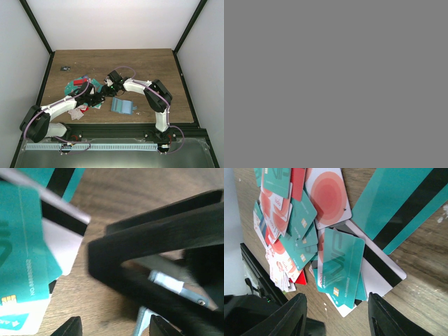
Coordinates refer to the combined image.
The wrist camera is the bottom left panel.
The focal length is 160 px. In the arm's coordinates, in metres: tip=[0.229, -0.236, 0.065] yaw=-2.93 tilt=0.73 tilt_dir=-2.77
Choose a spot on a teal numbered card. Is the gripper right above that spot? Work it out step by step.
Teal numbered card: pixel (11, 249)
Spot straight below the gripper: (67, 289)
Error right in the picture ≈ -0.036 m
Error up in the picture ≈ 0.042 m
Picture right, in the arm's axes = (cos(yaw), sin(yaw)) = (cos(-2.93), sin(-2.93)) = (-0.978, -0.210)
Picture up, in the arm's axes = (-sin(yaw), cos(yaw)) = (0.210, -0.978)
Move = error right · picture right + error up · picture up = -0.036 · (-0.978, -0.210) + 0.042 · (0.210, -0.978) = (0.044, -0.034) m
New position = tip + move = (0.229, -0.236) + (0.044, -0.034) = (0.273, -0.270) m
Distance to move = √(0.044² + (-0.034)²) = 0.056 m
Lined up (within 0.02 m)? 0.056 ≥ 0.02, so no
